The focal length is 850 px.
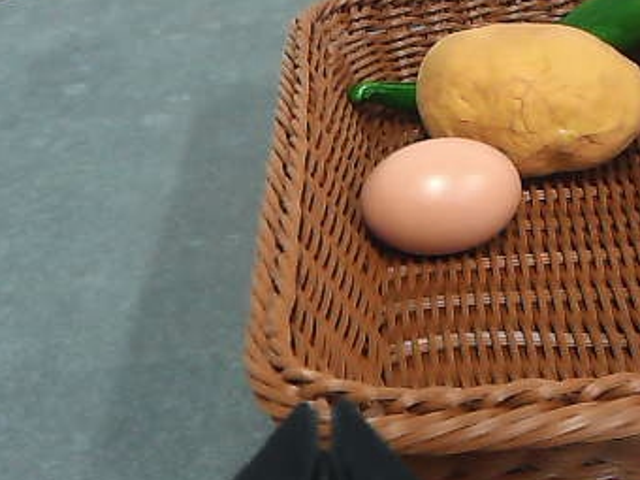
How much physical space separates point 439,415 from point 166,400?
0.424 feet

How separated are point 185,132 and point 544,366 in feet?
0.840

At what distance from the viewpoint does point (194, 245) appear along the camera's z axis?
37.0cm

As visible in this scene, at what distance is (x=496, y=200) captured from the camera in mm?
307

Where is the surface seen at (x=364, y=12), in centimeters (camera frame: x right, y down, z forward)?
(2.2, -11.3, 42.3)

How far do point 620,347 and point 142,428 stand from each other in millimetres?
159

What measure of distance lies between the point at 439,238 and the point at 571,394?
119mm

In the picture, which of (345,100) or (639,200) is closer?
(639,200)

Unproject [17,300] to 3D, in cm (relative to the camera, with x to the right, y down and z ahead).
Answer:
(-12.4, 2.5, 35.3)

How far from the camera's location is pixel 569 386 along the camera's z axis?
194 millimetres

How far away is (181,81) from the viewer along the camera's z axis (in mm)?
518

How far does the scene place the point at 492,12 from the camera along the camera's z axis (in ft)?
1.376

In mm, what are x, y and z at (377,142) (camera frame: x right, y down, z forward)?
(27, -46, 399)

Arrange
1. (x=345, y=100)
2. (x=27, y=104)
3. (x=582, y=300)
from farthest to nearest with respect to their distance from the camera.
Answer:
(x=27, y=104) → (x=345, y=100) → (x=582, y=300)

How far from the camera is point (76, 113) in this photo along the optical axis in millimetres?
496

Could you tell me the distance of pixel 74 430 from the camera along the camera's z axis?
11.36 inches

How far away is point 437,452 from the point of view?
0.194m

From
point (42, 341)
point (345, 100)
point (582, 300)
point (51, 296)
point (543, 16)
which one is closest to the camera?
point (582, 300)

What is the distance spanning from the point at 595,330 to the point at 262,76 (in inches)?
11.40

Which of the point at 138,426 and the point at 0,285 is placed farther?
the point at 0,285

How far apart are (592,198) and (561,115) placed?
0.043 metres

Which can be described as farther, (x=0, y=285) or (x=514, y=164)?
(x=0, y=285)

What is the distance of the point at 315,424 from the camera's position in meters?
0.115
